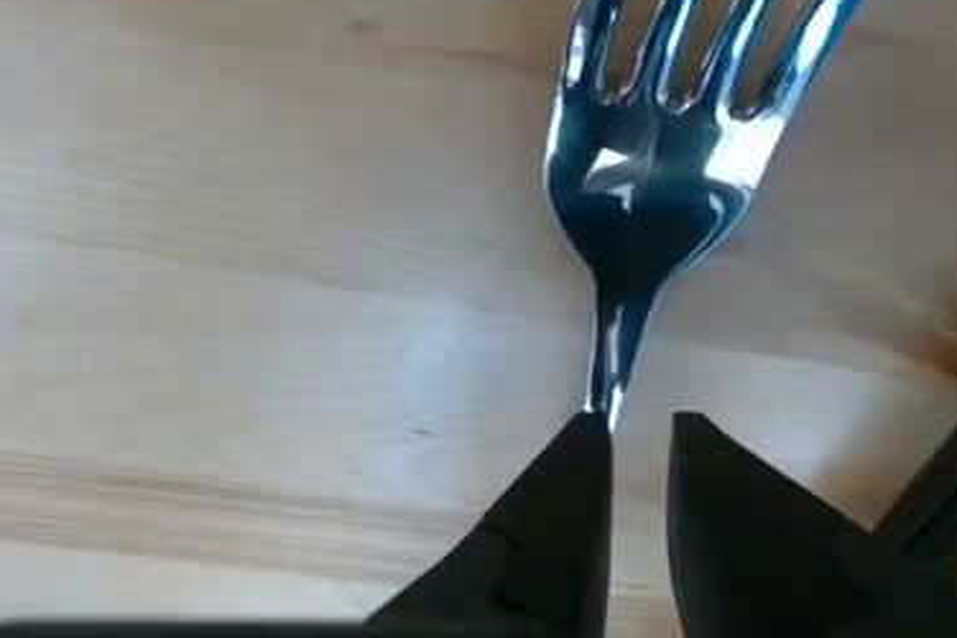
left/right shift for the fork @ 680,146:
right 3 millimetres
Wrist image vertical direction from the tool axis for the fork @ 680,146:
up
